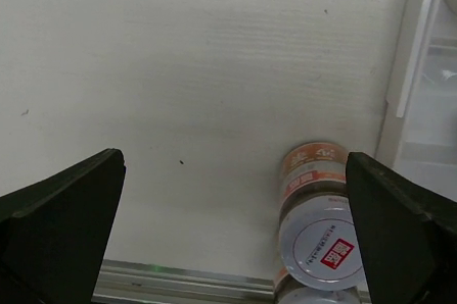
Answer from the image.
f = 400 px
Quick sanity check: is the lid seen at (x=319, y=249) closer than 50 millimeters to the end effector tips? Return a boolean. False
